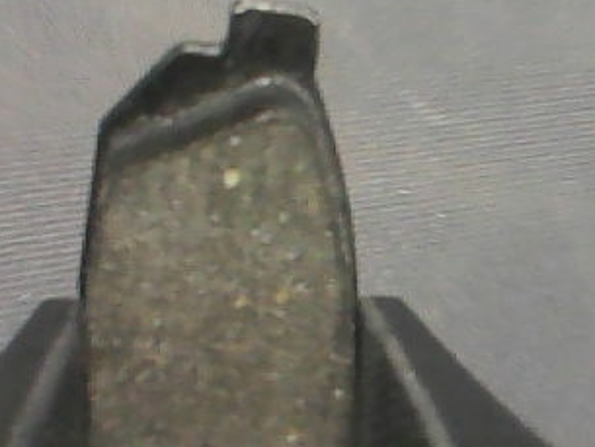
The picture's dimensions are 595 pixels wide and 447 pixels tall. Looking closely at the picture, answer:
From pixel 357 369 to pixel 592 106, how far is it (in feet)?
0.909

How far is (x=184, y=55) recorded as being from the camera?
122mm

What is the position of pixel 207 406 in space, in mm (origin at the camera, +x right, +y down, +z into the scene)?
(-11, 23, 121)

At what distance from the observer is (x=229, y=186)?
0.118 metres

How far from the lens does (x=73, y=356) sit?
0.362 feet

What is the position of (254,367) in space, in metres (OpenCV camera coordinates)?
(-0.005, 0.018, 0.121)

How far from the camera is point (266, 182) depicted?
0.119 meters

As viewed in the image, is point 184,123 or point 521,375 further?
point 521,375

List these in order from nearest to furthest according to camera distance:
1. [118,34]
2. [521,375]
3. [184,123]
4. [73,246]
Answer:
[184,123] → [73,246] → [118,34] → [521,375]

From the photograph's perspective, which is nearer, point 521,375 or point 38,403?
point 38,403

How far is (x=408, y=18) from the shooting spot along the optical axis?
0.349 metres

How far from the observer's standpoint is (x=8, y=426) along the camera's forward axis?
9.0 cm

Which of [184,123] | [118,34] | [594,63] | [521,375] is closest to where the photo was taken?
[184,123]

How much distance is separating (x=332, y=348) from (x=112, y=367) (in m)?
0.027

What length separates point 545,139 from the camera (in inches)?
14.13

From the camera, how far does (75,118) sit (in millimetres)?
293

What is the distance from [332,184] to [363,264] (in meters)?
0.202

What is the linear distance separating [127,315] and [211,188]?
0.062ft

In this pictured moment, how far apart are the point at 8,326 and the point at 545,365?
177 millimetres

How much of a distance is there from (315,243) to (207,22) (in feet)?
0.697

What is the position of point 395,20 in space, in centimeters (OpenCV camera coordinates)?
(3.5, -7.4, 34.7)

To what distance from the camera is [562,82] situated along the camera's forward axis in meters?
0.368

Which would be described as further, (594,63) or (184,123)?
(594,63)
